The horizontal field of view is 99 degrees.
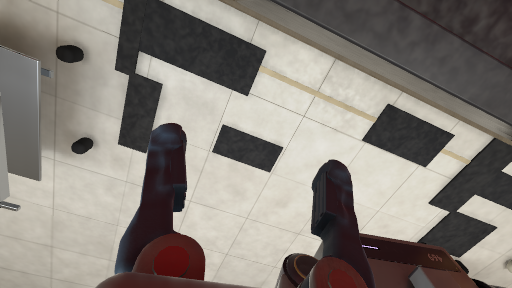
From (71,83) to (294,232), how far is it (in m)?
2.372

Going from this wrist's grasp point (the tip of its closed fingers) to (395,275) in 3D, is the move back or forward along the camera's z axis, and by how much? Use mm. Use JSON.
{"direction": "forward", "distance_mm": 293}

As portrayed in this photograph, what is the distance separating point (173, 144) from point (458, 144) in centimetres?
253.6

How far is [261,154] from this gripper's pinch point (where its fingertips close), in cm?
177.2

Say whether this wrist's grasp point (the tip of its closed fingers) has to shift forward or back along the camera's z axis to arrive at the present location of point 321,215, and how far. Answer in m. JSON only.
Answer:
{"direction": "back", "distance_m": 0.029}

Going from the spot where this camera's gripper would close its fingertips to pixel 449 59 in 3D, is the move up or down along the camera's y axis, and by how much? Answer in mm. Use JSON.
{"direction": "up", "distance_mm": 260}

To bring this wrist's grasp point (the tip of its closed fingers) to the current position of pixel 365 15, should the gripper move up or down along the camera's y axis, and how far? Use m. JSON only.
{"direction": "up", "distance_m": 0.359}

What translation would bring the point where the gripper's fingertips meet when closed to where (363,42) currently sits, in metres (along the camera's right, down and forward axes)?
(0.310, -0.300, 0.509)

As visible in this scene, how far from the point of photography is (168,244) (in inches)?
2.43

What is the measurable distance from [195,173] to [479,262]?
3.497 m

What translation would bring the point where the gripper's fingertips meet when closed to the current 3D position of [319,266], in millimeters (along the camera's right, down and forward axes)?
(21, 31, -54)

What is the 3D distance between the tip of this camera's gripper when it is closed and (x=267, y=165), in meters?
1.834

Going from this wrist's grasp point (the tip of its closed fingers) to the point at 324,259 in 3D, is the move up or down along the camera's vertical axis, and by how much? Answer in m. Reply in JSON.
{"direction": "down", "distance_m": 0.030}

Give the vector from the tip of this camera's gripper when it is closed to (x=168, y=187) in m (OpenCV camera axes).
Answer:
(-0.031, 0.008, -0.043)

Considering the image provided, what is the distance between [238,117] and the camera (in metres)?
1.755

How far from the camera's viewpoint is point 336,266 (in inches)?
2.77

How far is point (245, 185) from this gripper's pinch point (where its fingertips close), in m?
1.980

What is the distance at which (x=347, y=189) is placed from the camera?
109 millimetres

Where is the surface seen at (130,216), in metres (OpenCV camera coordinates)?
(-1.267, 0.732, 2.217)

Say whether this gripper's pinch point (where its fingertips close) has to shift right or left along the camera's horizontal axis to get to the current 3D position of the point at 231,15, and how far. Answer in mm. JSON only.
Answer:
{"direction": "left", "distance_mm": 159}
